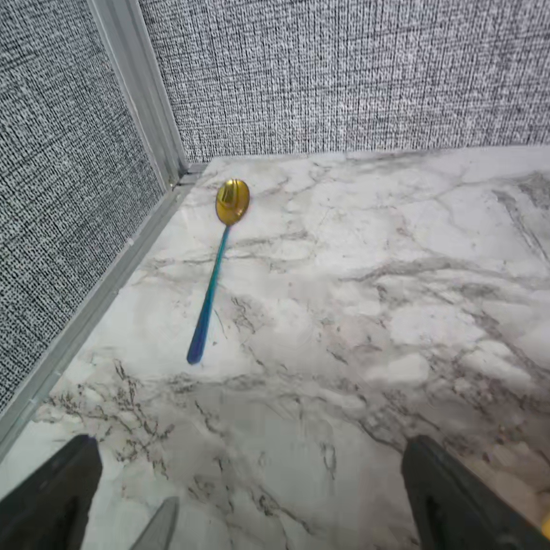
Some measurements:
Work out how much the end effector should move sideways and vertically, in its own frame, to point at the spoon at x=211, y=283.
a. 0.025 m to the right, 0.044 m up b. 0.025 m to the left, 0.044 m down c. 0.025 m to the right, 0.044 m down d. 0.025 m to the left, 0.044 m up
b. 0.025 m to the left, 0.044 m down
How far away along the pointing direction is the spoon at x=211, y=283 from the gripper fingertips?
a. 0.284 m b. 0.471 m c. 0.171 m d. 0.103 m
c. 0.171 m
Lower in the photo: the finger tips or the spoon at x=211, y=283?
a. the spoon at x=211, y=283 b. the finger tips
b. the finger tips
